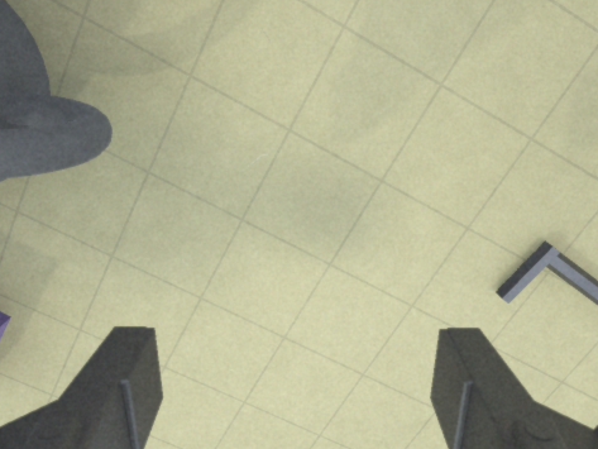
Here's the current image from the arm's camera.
Input: How far away from the viewer does the hex key seen at (584, 287) sit?
(A) 58.3 centimeters (B) 18.3 centimeters (C) 32.6 centimeters (D) 10.2 centimeters
Output: B
Input: Using depth, how far is the hex key seen at (584, 287) from the point at (81, 344)?
(A) 38.5 centimeters (B) 19.7 centimeters
Output: B
Input: what is distance of the point at (139, 120) to the camera
(A) 17.2 centimeters (B) 10.6 centimeters
Output: A
